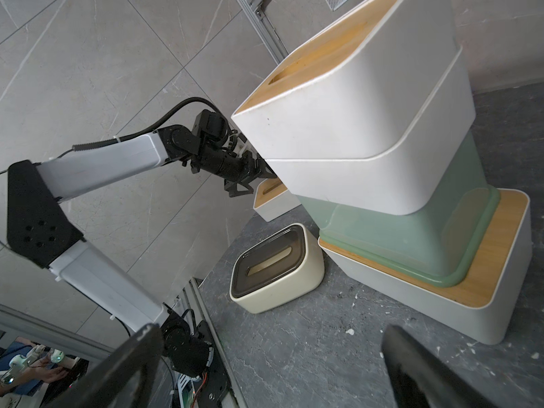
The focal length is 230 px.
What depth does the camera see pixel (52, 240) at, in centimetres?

Pixel (52, 240) sits about 32 centimetres away.

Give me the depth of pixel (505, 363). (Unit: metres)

About 0.23 metres from the camera.

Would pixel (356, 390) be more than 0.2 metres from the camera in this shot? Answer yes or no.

Yes.

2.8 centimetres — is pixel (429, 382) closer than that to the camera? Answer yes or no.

No.

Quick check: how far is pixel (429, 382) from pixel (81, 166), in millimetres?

Approximately 447 millimetres.

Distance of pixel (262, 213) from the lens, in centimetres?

The camera is 66 centimetres from pixel (262, 213).

